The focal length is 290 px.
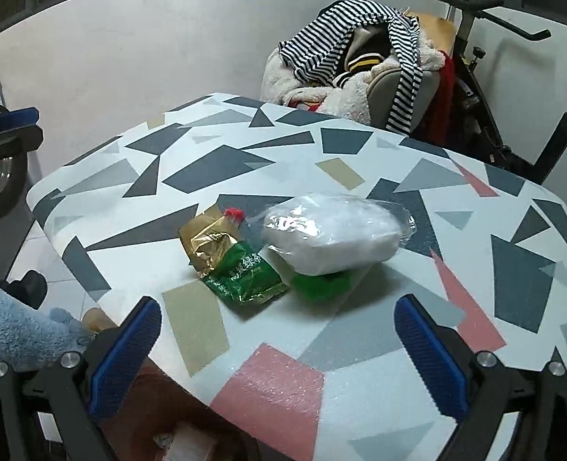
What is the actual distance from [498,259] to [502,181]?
24.6cm

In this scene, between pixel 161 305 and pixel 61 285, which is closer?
pixel 161 305

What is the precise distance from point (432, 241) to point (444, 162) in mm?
249

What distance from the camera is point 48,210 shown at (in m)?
0.35

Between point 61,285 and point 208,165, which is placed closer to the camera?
point 208,165

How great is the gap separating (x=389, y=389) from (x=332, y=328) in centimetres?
7.0

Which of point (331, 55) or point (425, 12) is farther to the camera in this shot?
point (425, 12)

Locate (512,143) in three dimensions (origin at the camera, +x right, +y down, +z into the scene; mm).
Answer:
(1022, -370, 947)

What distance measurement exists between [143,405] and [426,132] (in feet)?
3.59

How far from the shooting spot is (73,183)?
1.336ft

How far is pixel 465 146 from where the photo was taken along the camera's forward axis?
957 mm

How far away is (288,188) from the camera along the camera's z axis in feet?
1.27

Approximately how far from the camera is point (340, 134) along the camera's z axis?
54.0cm

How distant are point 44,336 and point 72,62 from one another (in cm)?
112.4

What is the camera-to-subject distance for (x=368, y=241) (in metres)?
0.22

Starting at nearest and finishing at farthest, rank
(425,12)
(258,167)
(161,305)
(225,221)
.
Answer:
(161,305)
(225,221)
(258,167)
(425,12)

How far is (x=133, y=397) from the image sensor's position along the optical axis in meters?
0.36

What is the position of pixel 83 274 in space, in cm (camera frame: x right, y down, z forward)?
(-22.3, 5.1, 26.7)

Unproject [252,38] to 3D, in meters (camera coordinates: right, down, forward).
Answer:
(-0.126, -0.797, 1.016)

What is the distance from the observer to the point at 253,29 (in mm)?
991

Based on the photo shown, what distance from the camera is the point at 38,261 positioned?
0.90 meters

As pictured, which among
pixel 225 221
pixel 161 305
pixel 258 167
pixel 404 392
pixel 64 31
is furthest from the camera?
pixel 64 31

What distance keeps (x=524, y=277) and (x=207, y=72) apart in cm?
124.4
